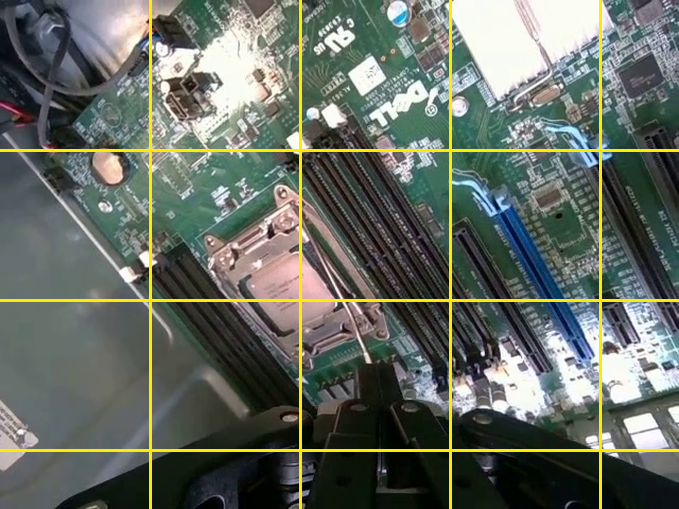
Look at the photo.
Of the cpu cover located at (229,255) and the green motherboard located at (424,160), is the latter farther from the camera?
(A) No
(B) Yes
(A) No

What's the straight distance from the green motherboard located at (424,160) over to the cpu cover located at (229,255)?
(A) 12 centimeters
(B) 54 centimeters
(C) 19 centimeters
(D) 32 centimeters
(A) 12 centimeters

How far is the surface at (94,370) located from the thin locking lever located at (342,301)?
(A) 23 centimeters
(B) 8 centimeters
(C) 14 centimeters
(C) 14 centimeters

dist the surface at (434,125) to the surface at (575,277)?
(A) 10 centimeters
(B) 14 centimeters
(A) 10 centimeters

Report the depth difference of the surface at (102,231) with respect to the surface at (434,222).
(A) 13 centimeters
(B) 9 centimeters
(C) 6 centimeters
(C) 6 centimeters

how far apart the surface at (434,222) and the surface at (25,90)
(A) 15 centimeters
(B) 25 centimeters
(B) 25 centimeters

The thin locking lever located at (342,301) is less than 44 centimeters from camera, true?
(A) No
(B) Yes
(B) Yes

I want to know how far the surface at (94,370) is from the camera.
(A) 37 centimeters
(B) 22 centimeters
(B) 22 centimeters

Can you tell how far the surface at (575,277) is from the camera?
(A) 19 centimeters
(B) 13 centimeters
(A) 19 centimeters

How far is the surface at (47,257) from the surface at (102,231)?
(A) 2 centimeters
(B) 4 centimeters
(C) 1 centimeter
(B) 4 centimeters

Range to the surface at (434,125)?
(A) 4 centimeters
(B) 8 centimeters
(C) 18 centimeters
(C) 18 centimeters

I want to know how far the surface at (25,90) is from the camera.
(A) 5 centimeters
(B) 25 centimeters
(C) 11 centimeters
(B) 25 centimeters

